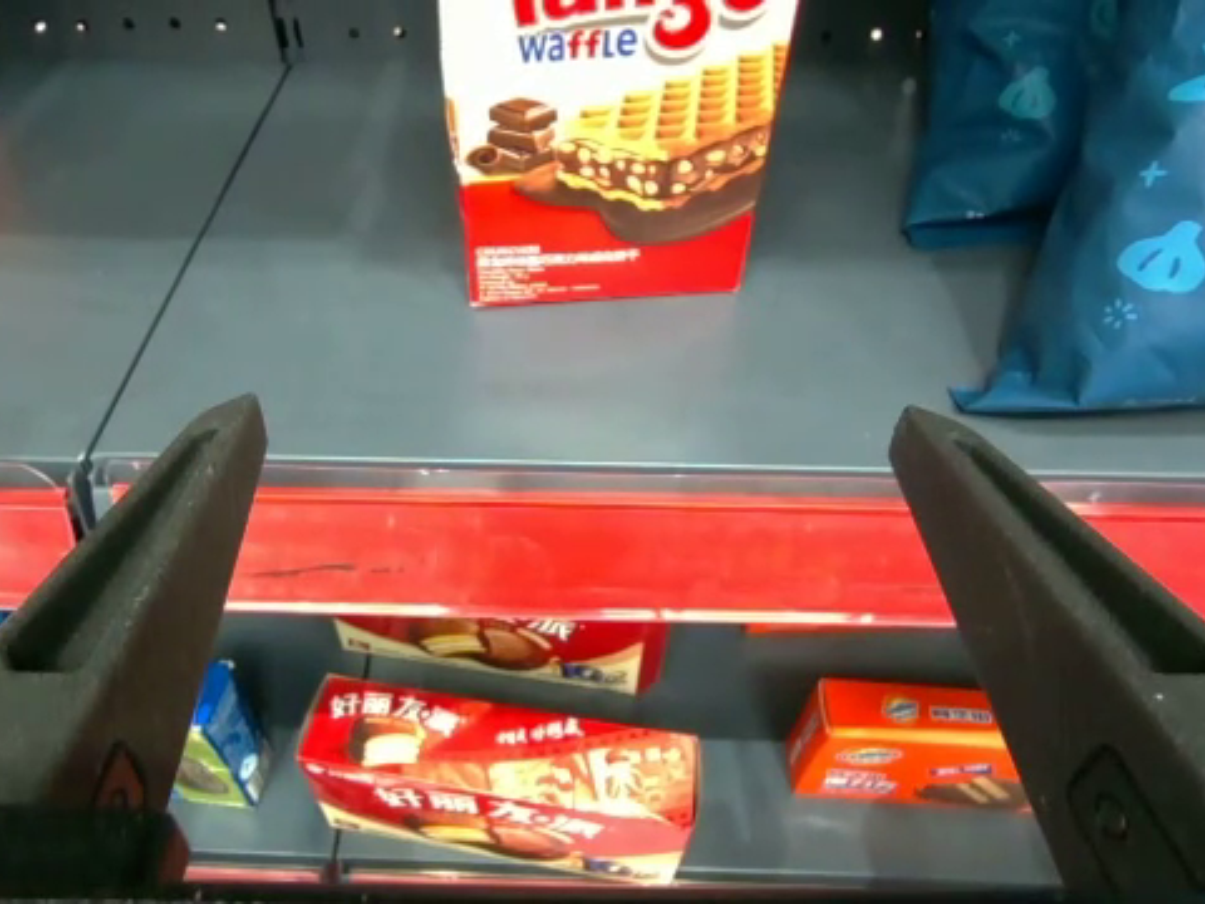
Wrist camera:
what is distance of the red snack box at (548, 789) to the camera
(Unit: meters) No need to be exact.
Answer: 0.49 m
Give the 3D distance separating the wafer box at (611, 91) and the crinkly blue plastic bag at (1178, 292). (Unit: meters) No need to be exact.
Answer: 0.16 m
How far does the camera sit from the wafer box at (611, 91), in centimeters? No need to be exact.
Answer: 24 cm
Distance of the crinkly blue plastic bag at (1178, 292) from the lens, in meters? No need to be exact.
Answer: 0.21 m
